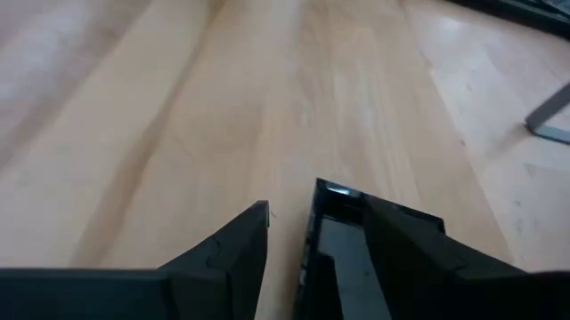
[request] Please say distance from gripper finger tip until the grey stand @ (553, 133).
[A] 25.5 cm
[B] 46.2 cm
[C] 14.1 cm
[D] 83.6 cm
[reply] [A]
